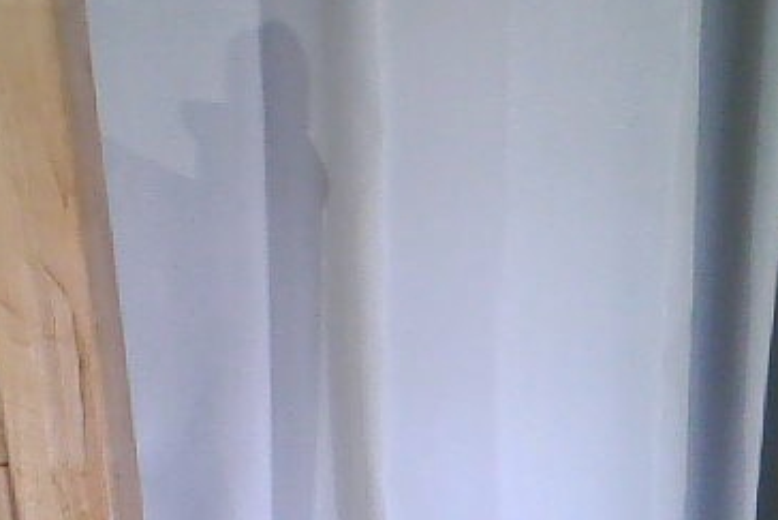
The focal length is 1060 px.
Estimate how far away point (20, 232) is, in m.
0.608
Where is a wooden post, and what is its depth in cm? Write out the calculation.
Pixel: (52, 420)
Endpoints: (5, 427), (130, 412)
Size in pixels = √((130 − 5)² + (427 − 412)²) = 126 px
Real size ≈ 7.5 cm
Distance = focal length × real size / size in pixels = 1060 × 7.5 / 126 = 63.1 cm
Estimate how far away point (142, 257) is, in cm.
76.0
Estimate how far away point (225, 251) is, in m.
0.768
